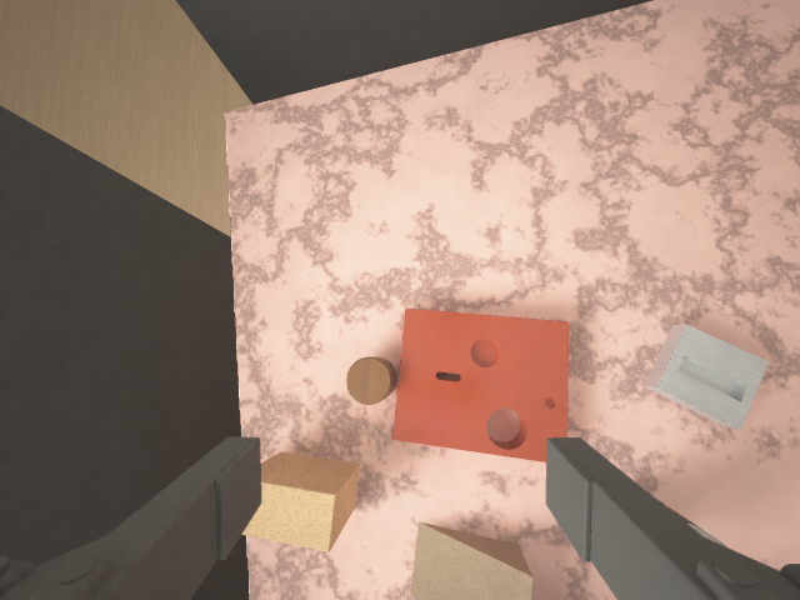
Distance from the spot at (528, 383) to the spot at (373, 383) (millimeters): 145
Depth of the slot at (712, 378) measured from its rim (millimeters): 7
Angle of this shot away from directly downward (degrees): 13
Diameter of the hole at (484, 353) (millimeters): 27
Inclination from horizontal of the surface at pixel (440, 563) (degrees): 25
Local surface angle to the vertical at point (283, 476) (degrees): 0
